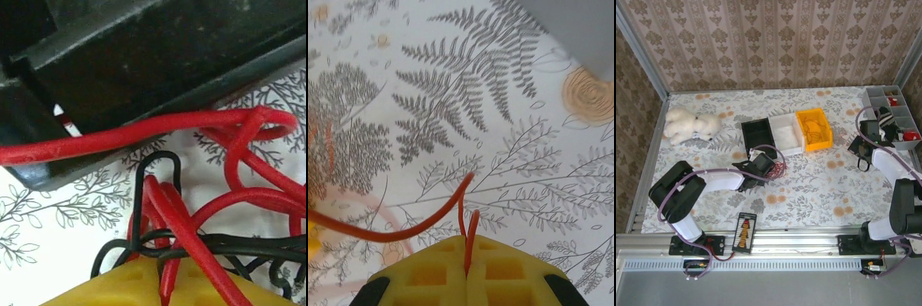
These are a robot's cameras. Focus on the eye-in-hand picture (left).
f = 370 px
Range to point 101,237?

The camera is 0.102 meters from point 101,237.

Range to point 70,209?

The camera is 0.104 meters from point 70,209.

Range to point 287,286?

The camera is 0.092 meters from point 287,286.

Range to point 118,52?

The camera is 0.062 meters from point 118,52.

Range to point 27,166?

The camera is 0.070 meters from point 27,166.

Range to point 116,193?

The camera is 0.102 meters from point 116,193.

